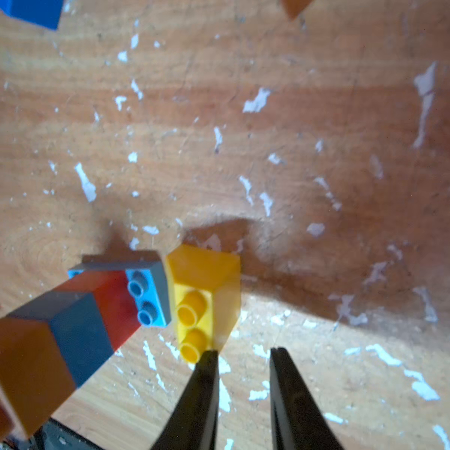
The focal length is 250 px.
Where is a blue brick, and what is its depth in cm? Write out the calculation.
Pixel: (70, 313)
Opposite edges: (41, 295), (105, 361)
Size in the image = sqrt((105 - 41)^2 + (361 - 295)^2) = 92 px
Physical size: about 4.0 cm
Distance from the camera = focal length * physical size / size in the image = 250 * 4.0 / 92 = 10.9 cm
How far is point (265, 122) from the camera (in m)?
0.093
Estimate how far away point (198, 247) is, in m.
0.122
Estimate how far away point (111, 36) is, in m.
0.105
